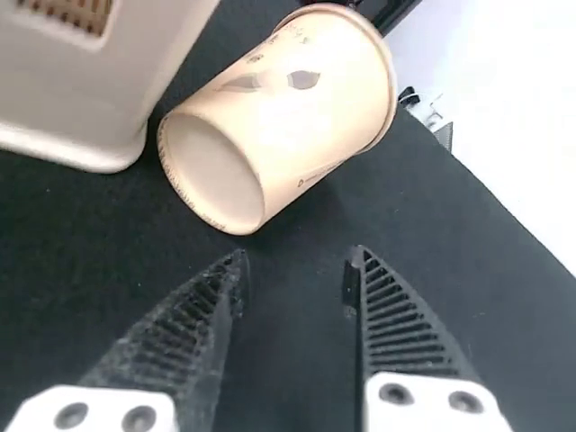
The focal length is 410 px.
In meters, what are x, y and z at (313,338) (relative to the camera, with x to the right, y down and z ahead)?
(0.014, 0.058, 0.187)

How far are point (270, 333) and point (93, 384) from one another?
0.099 m

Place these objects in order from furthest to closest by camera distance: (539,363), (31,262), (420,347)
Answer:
(539,363) → (31,262) → (420,347)

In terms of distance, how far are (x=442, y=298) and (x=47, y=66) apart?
0.234 metres

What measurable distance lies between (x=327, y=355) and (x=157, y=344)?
11.1 centimetres

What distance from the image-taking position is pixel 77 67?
0.120 meters

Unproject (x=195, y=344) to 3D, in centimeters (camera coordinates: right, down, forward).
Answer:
(-2.0, 3.1, 9.5)

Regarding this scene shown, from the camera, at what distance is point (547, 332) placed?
30.3cm

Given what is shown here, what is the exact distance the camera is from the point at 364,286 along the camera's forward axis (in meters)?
0.112

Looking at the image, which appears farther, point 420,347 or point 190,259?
point 190,259

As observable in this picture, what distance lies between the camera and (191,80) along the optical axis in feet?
0.698

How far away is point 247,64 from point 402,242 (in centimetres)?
15.1

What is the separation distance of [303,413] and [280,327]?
0.035m

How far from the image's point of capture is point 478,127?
43.06 inches

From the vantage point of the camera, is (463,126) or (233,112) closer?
(233,112)

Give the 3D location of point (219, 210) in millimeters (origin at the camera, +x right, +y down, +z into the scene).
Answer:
(-27, 0, 175)

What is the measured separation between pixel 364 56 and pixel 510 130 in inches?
37.63

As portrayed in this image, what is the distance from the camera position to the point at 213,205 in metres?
0.175

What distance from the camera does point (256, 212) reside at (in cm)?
16.0

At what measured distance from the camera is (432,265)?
26.1 cm

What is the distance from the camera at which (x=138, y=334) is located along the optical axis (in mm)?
96

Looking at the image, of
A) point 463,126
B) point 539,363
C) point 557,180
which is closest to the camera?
point 539,363

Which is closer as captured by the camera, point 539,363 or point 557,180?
point 539,363
